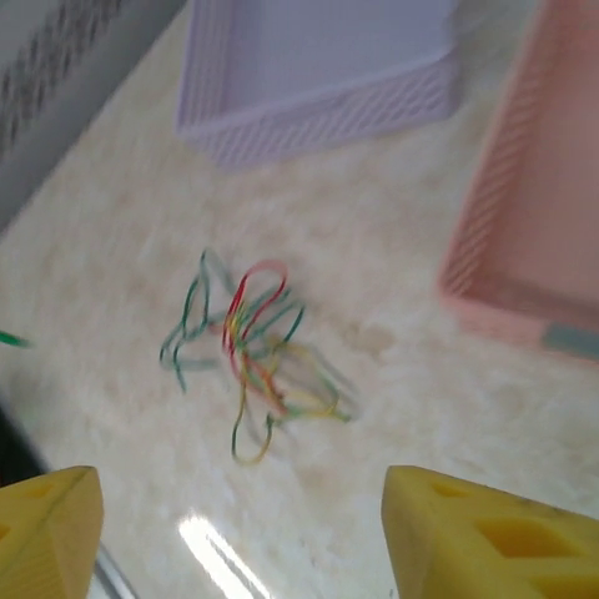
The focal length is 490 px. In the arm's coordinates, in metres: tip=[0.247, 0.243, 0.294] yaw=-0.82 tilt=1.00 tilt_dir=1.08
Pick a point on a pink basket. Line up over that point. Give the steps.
Pink basket: at (540, 271)
Where the gripper would land: (435, 532)
Error right in the picture ≈ 0.102 m
Error up in the picture ≈ 0.167 m
Picture right, in the arm's axes = (cos(yaw), sin(yaw)) = (cos(-0.82), sin(-0.82)) = (0.682, -0.731)
Picture up, in the arm's axes = (-sin(yaw), cos(yaw)) = (0.731, 0.682)
Move = error right · picture right + error up · picture up = 0.102 · (0.682, -0.731) + 0.167 · (0.731, 0.682) = (0.192, 0.039) m
New position = tip + move = (0.247, 0.243) + (0.192, 0.039) = (0.439, 0.282) m
Length of the move = √(0.192² + 0.039²) = 0.196 m
Lined up to begin with (within 0.02 m)? 0.196 ≥ 0.02, so no
